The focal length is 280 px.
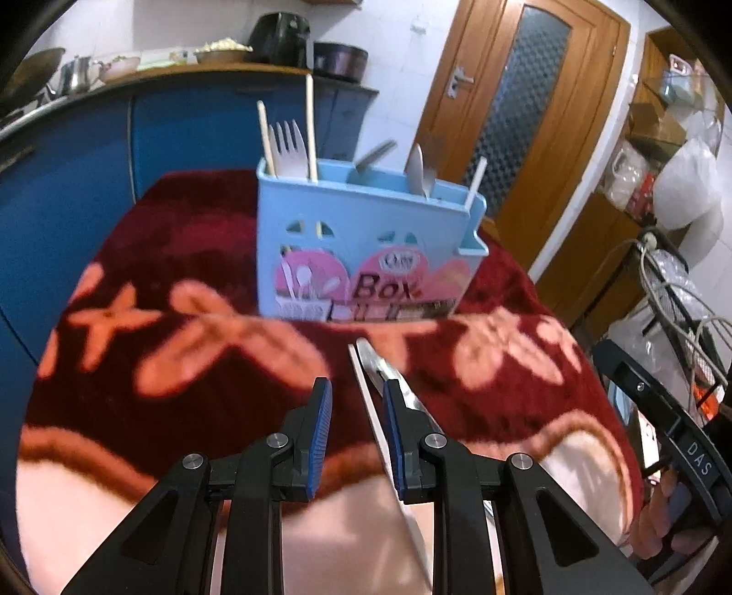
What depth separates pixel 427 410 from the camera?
18.4cm

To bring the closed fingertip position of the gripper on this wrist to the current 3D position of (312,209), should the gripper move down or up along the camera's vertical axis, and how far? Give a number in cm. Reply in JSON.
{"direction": "up", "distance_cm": 9.8}

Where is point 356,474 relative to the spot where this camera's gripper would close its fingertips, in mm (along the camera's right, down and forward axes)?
(-1, 58, 14)

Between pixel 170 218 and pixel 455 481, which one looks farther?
pixel 170 218

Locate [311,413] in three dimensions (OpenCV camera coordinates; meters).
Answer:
(-0.017, 0.035, 0.094)

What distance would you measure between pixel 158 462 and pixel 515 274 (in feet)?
1.415

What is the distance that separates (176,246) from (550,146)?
1.518 metres

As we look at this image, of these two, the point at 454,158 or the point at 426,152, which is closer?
the point at 426,152

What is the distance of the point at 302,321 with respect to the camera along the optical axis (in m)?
0.218

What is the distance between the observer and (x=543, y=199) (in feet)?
3.723

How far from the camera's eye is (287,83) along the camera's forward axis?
2.055ft

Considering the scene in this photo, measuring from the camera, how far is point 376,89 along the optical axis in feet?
3.655

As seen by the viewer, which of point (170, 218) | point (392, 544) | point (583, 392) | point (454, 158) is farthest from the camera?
point (454, 158)

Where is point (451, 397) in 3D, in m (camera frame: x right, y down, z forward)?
(0.069, 0.062, 0.196)

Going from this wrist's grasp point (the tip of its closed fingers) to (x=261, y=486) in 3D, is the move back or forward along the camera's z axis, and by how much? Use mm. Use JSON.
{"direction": "back", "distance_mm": 71}

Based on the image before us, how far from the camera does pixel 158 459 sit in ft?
0.381

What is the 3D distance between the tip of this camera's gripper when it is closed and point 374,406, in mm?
50

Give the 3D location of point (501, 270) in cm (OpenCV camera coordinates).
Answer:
(19.3, -5.9, 34.7)

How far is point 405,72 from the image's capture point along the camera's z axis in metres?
1.006

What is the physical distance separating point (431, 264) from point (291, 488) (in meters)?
0.183

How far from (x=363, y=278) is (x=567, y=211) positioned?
1480mm

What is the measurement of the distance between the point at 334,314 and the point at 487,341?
0.147m

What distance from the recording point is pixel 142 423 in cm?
12.6

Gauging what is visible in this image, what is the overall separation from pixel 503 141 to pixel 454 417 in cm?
142.2

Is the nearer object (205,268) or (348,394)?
(348,394)

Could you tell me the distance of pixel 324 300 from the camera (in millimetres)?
211

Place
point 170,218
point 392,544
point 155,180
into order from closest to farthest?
point 392,544 → point 170,218 → point 155,180
